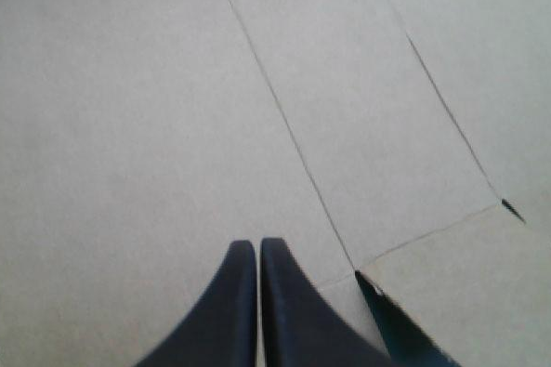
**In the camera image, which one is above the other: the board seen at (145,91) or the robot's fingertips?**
the board seen at (145,91)

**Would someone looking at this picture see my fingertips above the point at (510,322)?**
yes

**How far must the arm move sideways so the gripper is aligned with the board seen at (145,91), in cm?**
5.7 centimetres left

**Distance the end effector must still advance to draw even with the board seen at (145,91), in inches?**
5.3 inches

